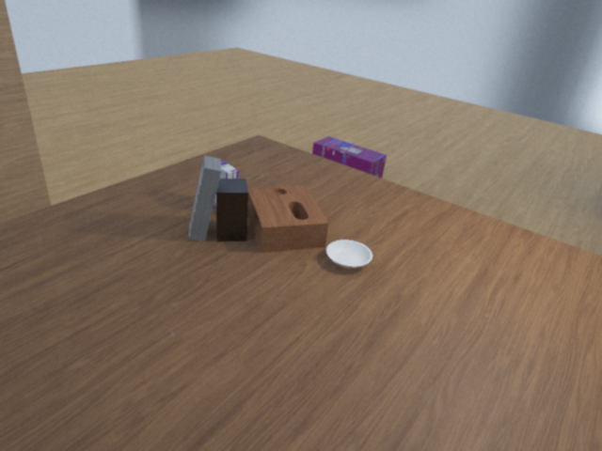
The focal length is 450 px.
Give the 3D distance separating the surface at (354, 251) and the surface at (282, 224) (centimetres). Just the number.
16.1
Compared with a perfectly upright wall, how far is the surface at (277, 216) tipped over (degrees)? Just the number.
90
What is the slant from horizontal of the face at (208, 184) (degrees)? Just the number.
90
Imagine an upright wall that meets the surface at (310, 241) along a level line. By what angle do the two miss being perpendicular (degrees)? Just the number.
90
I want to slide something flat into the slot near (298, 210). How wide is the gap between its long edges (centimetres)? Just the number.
3.2
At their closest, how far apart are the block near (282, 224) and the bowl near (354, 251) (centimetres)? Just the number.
1.7
